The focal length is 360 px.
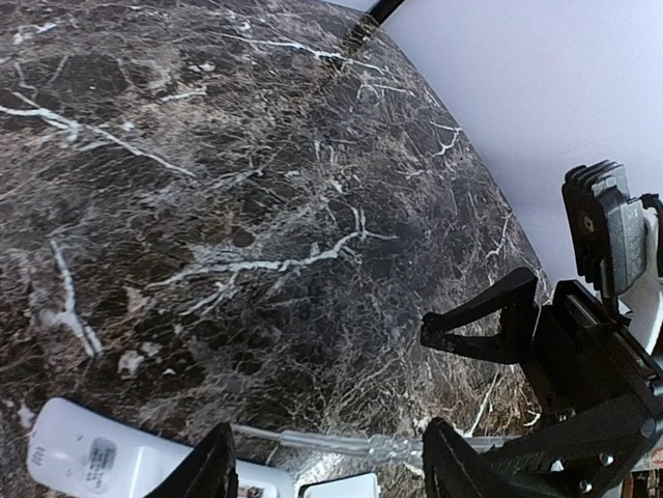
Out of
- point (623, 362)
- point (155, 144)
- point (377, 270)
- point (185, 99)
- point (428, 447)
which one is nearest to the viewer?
point (428, 447)

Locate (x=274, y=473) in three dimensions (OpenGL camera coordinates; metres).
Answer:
(-0.027, -0.125, -0.171)

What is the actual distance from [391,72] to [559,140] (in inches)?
13.22

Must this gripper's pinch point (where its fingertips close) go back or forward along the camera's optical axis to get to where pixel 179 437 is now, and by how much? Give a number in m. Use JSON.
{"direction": "forward", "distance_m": 0.071}

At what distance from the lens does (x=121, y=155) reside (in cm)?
20.6

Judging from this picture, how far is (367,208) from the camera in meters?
0.327

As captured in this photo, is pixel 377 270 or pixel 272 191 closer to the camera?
pixel 272 191

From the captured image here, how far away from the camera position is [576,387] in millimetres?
150

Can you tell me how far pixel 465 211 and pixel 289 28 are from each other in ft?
1.092

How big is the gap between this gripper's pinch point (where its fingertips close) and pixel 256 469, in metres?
0.107

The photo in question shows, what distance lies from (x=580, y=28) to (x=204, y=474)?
74.4 centimetres

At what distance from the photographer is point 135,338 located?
172 mm

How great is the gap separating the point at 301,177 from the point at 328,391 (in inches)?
6.73

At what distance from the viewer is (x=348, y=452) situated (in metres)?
0.215

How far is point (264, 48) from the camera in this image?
1.131ft

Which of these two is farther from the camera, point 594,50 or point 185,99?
point 594,50

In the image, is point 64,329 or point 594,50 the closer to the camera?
point 64,329

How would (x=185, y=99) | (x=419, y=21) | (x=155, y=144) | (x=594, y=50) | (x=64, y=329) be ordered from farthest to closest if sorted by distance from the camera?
1. (x=419, y=21)
2. (x=594, y=50)
3. (x=185, y=99)
4. (x=155, y=144)
5. (x=64, y=329)

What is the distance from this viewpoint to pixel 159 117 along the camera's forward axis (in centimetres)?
23.5

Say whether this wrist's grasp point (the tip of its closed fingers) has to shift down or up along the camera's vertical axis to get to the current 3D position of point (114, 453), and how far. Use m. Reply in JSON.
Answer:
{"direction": "down", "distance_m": 0.038}

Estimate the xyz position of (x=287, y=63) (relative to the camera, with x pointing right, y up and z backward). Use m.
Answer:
(-0.039, 0.206, -0.356)

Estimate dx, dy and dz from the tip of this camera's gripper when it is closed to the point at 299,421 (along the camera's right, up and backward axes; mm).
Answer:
(-17, -54, -114)

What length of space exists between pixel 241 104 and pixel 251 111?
0.011m

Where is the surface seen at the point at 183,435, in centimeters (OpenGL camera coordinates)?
(-7.5, -10.0, -16.5)

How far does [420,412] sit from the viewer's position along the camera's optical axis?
0.871ft

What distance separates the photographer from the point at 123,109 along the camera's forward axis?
0.219 meters
